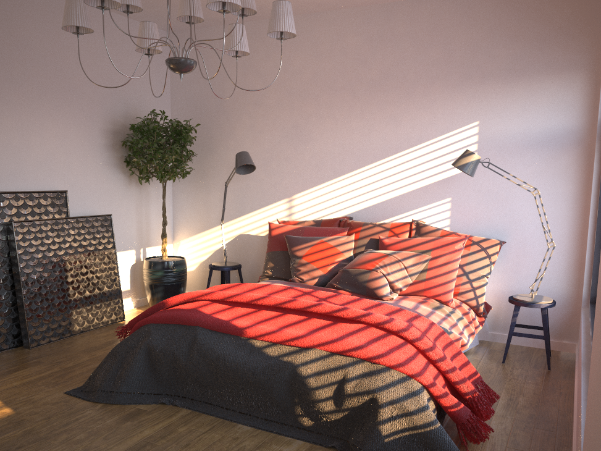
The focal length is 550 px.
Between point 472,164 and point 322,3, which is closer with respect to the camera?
point 472,164

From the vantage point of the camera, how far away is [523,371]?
3.94m

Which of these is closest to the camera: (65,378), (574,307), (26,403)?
(26,403)

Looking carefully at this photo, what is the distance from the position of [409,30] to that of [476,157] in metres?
1.44

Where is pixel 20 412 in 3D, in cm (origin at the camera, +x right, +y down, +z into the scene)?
(-163, 109, 313)

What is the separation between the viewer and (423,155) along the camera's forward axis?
16.0 ft

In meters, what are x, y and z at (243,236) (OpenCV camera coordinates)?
(-0.60, 0.12, 5.78)

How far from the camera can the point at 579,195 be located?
4.32 meters

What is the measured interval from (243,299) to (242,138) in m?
2.67

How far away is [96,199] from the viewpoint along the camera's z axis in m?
5.21

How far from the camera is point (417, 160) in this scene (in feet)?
16.0

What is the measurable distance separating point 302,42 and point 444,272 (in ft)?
8.65

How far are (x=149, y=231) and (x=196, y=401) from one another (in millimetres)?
2986

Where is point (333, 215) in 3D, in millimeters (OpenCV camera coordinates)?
(316, -91, 5295)

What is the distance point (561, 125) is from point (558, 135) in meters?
0.08

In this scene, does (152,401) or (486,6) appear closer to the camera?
(152,401)

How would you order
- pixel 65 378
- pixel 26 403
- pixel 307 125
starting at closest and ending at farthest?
pixel 26 403, pixel 65 378, pixel 307 125

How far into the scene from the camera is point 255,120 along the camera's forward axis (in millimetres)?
5611

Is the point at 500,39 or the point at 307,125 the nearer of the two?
the point at 500,39

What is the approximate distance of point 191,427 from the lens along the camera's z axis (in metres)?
2.97

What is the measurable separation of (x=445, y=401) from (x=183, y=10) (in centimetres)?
263

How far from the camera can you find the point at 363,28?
503 cm

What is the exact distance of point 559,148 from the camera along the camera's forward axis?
172 inches
